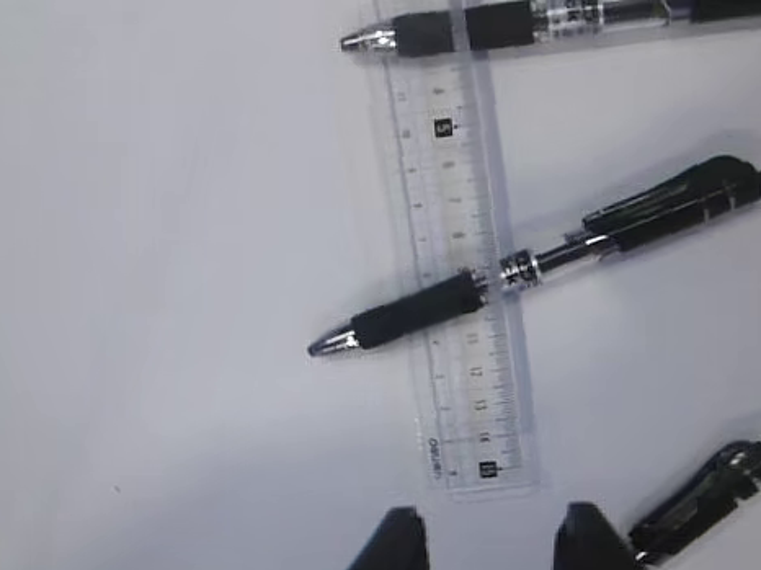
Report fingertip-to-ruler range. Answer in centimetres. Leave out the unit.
14.2
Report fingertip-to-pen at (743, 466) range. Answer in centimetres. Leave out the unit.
13.9
